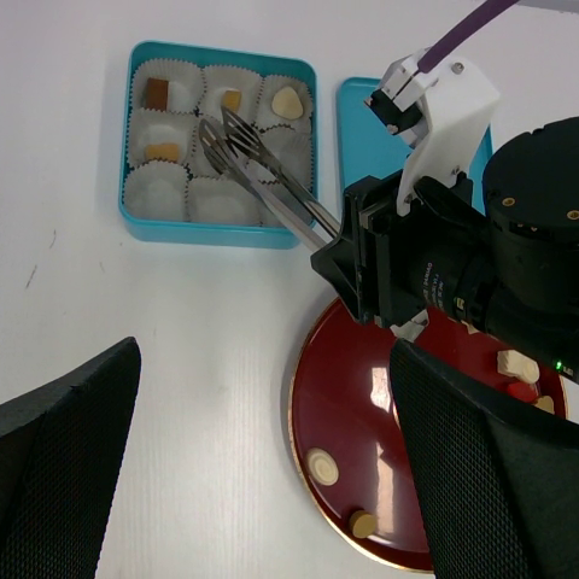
Q: To grab the red plate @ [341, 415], do I steer left or right?
A: Right
Q: Along the tool's pointing axis, how far past the tip is the red plate?
A: Roughly 12.5 cm
Q: How far must I push the gripper forward so the fingertips line up with the teal box @ [208, 234]?
A: Roughly 24.4 cm
Q: Gripper needs to go left or right to reach the teal box @ [208, 234]?
A: Left
